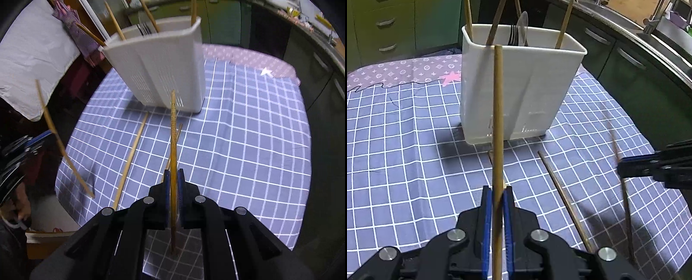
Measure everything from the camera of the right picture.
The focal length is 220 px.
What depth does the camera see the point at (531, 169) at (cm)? 30.9 cm
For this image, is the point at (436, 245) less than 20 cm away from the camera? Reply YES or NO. YES
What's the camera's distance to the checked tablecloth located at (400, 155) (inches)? 10.6 in
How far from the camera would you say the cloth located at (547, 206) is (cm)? 27.7 cm
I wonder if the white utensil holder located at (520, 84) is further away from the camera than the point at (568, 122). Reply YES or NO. NO
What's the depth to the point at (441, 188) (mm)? 256 mm
